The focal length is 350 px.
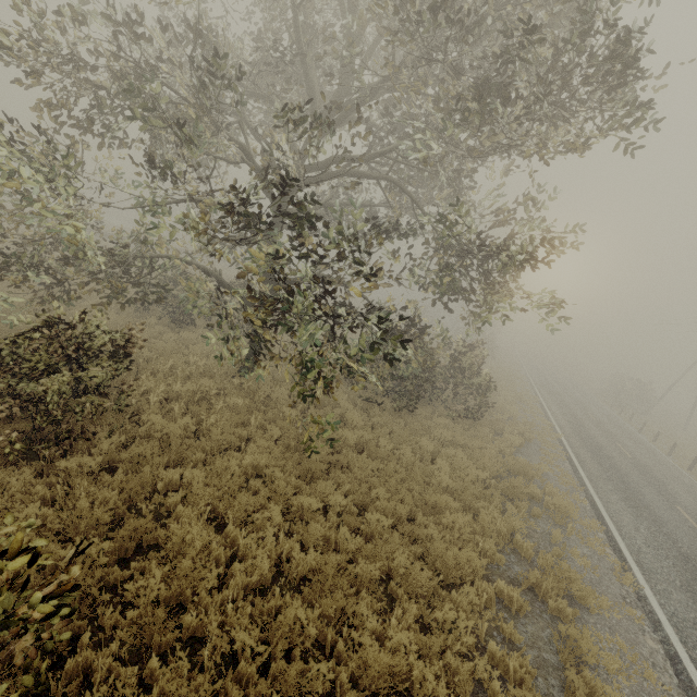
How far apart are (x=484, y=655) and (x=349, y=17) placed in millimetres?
13111

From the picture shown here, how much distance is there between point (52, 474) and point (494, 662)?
26.1 ft

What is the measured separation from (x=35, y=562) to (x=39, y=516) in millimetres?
4132

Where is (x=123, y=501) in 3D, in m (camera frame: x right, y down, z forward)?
(-3.82, 2.60, 5.91)

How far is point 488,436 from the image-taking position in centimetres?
1486

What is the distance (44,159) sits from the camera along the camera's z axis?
265 inches

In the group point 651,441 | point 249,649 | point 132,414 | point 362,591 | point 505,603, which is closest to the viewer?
point 249,649

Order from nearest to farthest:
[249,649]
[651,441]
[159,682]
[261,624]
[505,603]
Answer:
[159,682]
[249,649]
[261,624]
[505,603]
[651,441]

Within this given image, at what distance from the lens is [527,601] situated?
6797mm

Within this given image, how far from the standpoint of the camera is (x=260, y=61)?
10930mm

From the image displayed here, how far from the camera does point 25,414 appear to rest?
695cm

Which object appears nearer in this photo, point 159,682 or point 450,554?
point 159,682

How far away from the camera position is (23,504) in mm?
5129

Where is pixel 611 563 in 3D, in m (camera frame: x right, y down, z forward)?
(6.84, 5.59, 9.06)

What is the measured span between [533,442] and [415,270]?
12.0 m

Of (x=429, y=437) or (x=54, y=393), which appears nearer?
(x=54, y=393)

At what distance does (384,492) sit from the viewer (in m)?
8.34

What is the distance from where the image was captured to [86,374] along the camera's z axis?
6.16 metres

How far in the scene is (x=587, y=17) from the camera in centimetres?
541

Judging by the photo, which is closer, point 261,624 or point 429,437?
point 261,624

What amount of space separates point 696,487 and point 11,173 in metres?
27.7

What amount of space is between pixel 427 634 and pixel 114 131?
11.5m

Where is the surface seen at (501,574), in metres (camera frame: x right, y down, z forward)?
(3.25, 4.81, 7.41)
